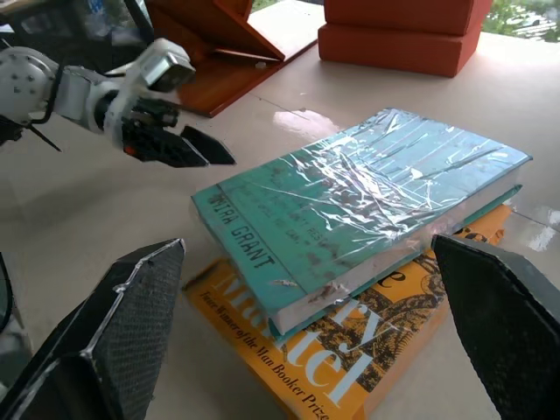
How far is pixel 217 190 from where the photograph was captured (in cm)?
28.7

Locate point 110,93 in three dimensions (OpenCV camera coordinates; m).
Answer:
(-0.173, -0.123, 0.359)

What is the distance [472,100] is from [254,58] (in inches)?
14.43

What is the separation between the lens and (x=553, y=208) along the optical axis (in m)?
0.298

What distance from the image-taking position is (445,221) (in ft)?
0.820

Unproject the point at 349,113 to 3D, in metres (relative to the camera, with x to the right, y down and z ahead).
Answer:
(0.099, -0.129, 0.458)

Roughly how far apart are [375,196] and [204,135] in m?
0.191

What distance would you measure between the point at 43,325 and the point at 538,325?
0.352 m

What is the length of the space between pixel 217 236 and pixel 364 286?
0.361 feet

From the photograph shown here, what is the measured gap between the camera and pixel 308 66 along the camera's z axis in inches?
22.98

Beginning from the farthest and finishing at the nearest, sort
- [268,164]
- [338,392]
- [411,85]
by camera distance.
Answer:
[411,85]
[268,164]
[338,392]

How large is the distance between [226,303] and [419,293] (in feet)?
0.445

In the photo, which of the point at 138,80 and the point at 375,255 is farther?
the point at 138,80

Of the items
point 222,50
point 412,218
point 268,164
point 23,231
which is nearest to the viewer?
point 412,218

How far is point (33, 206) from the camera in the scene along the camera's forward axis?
422 millimetres

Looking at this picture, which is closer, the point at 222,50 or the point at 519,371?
the point at 519,371

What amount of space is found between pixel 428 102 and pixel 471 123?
0.067 m

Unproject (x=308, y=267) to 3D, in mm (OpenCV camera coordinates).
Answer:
(22, 38, 226)

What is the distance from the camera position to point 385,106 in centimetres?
45.7

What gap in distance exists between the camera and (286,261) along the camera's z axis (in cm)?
23.3

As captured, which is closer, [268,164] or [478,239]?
[478,239]

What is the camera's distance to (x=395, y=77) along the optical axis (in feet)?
1.671

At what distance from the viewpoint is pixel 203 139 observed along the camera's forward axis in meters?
0.357
